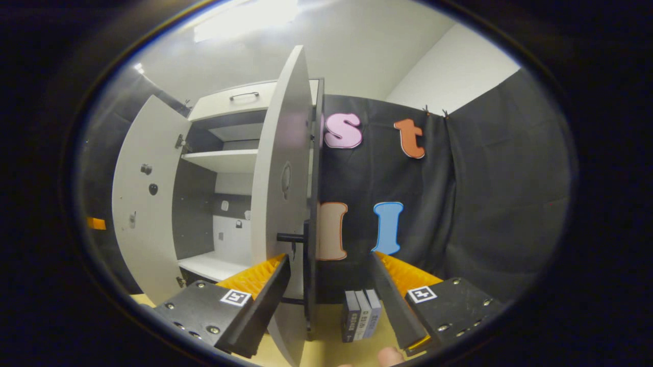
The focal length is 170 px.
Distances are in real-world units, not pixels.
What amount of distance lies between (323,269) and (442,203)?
0.710 meters

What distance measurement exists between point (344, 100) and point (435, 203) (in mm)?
853

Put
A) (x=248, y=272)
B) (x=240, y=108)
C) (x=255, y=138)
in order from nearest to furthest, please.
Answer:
(x=248, y=272) → (x=240, y=108) → (x=255, y=138)

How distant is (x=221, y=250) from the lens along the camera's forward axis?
59.8 cm

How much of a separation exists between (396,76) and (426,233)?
2.005 meters

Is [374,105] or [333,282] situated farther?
[374,105]

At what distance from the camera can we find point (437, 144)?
0.771 metres

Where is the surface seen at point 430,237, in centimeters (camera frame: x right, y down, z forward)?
(53.3, 29.8, 67.5)

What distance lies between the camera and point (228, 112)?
0.434 meters

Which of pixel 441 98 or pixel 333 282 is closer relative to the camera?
pixel 333 282

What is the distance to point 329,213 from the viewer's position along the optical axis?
0.729 m

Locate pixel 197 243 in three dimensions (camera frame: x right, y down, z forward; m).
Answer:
(-0.573, 0.287, 0.513)

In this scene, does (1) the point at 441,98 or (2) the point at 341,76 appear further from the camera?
(2) the point at 341,76

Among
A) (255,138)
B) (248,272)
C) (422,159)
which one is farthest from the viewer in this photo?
(422,159)

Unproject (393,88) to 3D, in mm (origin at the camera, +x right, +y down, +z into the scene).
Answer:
(896, -1499, 1680)

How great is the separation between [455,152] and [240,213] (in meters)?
1.198

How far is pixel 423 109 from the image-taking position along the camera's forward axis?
34.70 inches

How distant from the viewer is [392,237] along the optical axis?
71.3cm

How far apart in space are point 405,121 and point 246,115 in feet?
2.793

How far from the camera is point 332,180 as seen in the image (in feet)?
2.480

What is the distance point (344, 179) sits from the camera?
0.758 meters

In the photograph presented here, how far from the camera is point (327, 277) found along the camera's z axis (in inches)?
26.89

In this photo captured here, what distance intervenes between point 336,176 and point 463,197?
2.294ft
